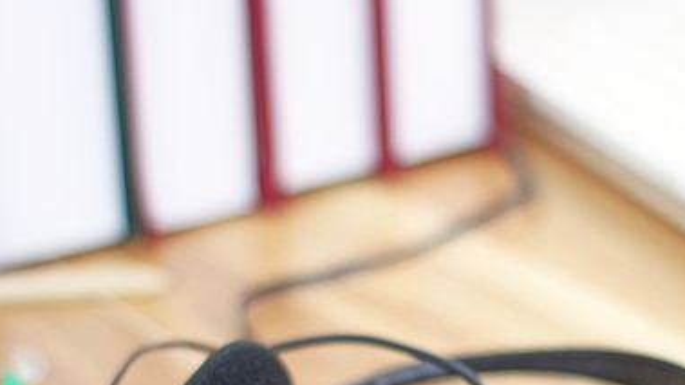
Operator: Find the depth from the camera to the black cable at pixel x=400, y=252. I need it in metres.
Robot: about 0.950 metres
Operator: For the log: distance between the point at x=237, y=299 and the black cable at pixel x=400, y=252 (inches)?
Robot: about 2.9 inches
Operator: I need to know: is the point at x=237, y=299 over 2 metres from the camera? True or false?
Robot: false
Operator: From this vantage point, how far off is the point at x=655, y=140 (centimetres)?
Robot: about 92.9 centimetres
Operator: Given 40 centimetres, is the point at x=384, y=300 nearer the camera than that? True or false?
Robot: false
